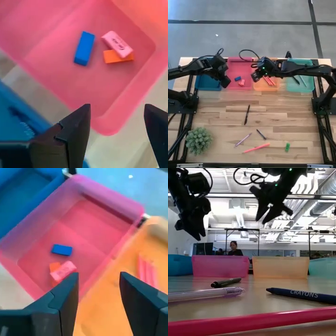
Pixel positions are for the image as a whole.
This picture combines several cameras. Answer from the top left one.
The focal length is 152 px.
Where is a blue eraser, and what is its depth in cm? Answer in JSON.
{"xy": [84, 47], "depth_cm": 22.5}
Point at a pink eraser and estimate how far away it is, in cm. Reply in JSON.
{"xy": [116, 44], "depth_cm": 23.2}
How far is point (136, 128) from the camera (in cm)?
24.2
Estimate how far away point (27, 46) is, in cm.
21.8
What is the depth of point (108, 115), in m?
0.233
